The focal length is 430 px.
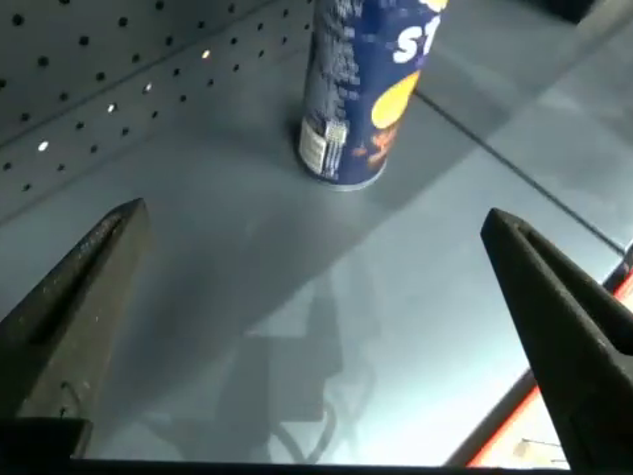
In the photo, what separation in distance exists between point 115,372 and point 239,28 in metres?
0.242

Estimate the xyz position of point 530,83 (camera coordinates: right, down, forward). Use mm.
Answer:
(173, -125, 364)

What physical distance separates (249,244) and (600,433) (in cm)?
20.9

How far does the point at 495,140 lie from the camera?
33.2cm

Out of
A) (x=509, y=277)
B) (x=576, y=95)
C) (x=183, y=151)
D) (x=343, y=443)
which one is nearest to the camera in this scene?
(x=509, y=277)

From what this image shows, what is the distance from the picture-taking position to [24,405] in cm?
6.4

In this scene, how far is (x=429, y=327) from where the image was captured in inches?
10.22

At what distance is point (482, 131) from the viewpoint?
334 mm

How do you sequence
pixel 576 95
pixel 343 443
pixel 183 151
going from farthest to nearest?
1. pixel 576 95
2. pixel 183 151
3. pixel 343 443

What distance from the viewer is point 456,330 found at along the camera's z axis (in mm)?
262

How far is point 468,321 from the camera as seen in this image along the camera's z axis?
0.265 m

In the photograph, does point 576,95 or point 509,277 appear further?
point 576,95

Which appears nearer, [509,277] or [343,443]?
[509,277]

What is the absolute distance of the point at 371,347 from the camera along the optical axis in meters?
0.249

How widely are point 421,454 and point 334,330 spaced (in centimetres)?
7.8

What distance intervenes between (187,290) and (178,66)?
153 millimetres

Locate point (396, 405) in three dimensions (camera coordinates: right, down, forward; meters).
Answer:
(0.043, 0.092, 0.237)

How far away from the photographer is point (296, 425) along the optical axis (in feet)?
0.738

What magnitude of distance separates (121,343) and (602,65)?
0.435 m

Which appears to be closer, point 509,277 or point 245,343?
point 509,277

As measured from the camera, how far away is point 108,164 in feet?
0.921

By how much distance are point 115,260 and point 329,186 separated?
0.203 meters

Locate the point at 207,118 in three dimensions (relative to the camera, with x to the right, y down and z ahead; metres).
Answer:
(-0.079, -0.086, 0.306)
